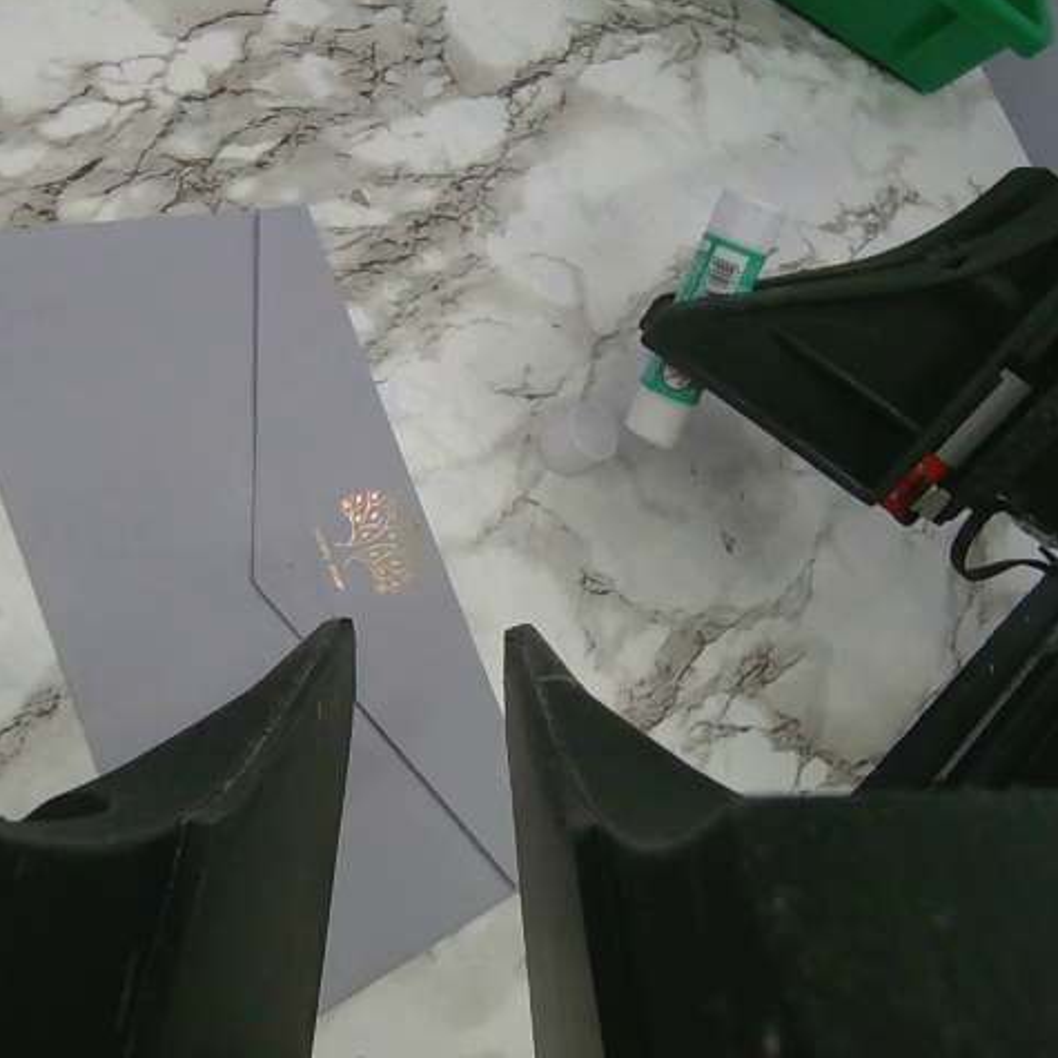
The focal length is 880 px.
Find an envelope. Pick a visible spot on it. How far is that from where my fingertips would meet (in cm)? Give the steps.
Where the fingertips would meet: pixel (427, 644), depth ≈ 14.9 cm
Envelope: pixel (179, 413), depth ≈ 24.0 cm
Ahead = object depth - fingertip depth = 24.0 - 14.9 = 9.1 cm
Right of the fingertips ≈ -7.2 cm
Down from the fingertips ≈ -5.2 cm
Straight-line distance = √(ahead² + right² + down²) = √(9.1² + (-7.2)² + (-5.2)²) = 12.7 cm
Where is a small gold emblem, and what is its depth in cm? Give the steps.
Position in the image: (381, 544)
Edges: (349, 495), (389, 592)
Apparent size = √((389 - 349)² + (592 - 495)²) = 105 px
True size ≈ 3.1 cm
Depth = focal length · true size / apparent size = 880 · 3.1 / 105 = 26.0 cm
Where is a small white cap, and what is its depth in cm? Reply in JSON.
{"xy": [580, 428], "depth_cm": 30.9}
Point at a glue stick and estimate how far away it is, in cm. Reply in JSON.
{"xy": [742, 228], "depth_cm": 24.3}
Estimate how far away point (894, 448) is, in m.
0.243
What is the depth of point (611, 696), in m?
0.290
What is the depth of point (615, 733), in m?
0.095
